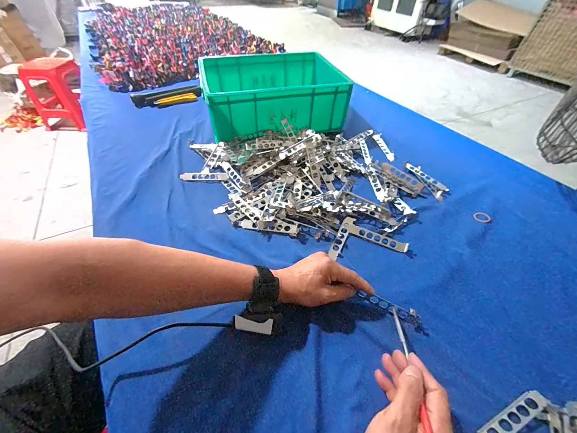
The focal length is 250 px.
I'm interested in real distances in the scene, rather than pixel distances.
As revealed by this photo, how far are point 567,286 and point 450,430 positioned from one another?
40.0cm

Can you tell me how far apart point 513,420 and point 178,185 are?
69.2 centimetres

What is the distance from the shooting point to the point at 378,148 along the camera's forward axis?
0.734 metres

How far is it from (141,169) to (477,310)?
29.92 inches

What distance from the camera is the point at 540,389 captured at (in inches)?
12.53

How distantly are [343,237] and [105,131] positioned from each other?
776 millimetres

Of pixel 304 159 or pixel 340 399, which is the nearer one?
pixel 340 399

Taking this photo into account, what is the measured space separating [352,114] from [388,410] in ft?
2.834

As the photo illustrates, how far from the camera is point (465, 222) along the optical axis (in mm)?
534

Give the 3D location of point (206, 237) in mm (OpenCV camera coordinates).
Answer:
(-162, 42, 488)

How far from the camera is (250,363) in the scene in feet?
1.128

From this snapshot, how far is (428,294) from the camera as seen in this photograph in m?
0.418

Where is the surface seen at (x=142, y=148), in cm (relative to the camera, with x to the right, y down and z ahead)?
(-40.9, -19.2, 69.8)

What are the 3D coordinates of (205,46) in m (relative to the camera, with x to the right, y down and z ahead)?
(-0.460, -0.945, 1.379)

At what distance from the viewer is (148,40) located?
4.579 ft

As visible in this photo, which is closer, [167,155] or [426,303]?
[426,303]

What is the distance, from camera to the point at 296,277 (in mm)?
363

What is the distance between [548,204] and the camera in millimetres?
573

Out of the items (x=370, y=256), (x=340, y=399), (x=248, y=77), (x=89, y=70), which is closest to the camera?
(x=340, y=399)

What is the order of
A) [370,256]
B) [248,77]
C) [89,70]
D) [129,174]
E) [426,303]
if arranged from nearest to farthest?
[426,303]
[370,256]
[129,174]
[248,77]
[89,70]

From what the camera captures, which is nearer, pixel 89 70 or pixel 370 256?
pixel 370 256

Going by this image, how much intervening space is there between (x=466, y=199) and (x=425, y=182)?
0.320ft

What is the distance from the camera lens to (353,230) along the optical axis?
19.57 inches
